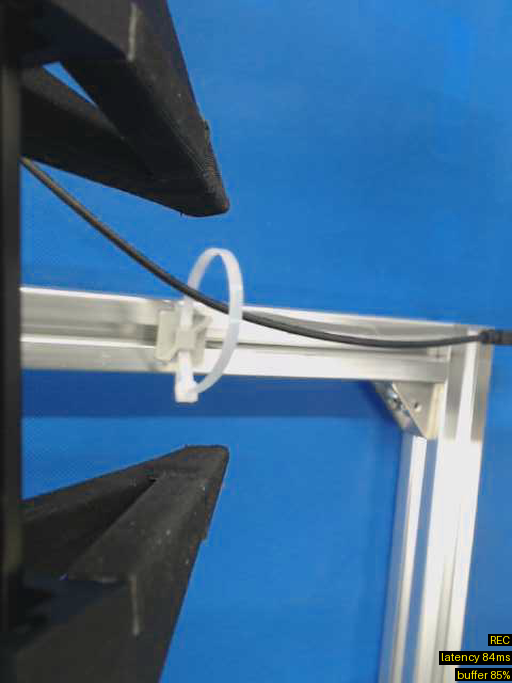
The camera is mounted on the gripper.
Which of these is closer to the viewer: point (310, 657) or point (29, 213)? point (29, 213)
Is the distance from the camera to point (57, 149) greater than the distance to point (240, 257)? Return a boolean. false
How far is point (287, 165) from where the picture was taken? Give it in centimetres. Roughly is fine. 32 centimeters
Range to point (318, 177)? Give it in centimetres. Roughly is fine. 33 centimeters
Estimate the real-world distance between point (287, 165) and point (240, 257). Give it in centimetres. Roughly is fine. 5 centimeters
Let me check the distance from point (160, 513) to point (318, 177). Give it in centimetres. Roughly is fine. 24 centimeters
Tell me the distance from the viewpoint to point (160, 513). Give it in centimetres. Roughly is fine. 12 centimeters
